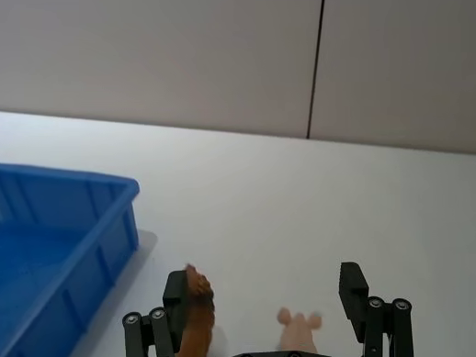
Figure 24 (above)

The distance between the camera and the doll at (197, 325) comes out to 0.234 m.
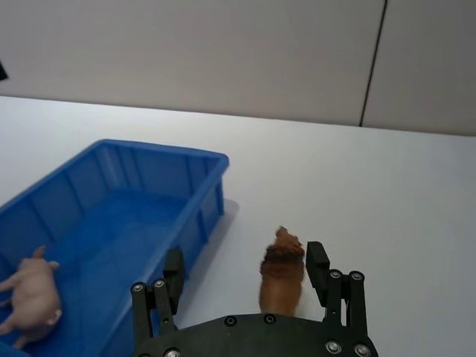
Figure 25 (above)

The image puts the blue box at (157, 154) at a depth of 0.348 m.
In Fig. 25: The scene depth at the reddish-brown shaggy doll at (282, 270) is 0.212 m.
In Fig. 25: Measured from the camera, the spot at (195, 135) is 0.521 m away.
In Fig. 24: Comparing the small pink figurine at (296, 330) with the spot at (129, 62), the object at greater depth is the spot at (129, 62).
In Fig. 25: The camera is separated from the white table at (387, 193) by 0.367 m.
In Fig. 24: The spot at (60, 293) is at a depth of 0.242 m.
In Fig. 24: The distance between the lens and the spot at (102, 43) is 0.554 m.
